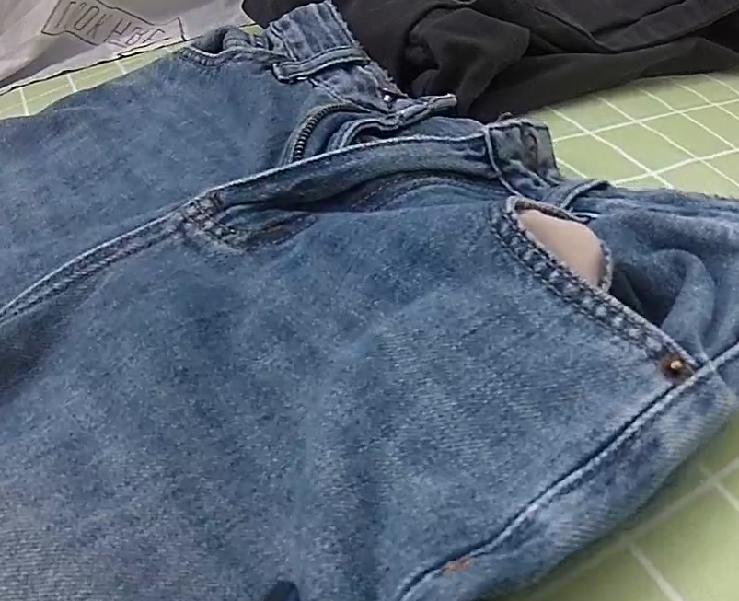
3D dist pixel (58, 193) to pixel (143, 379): 14.9 cm
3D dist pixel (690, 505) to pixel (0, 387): 22.8 cm
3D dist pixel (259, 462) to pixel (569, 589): 9.0 cm
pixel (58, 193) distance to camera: 30.7 cm
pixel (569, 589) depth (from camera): 16.6 cm
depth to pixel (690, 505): 18.3 cm
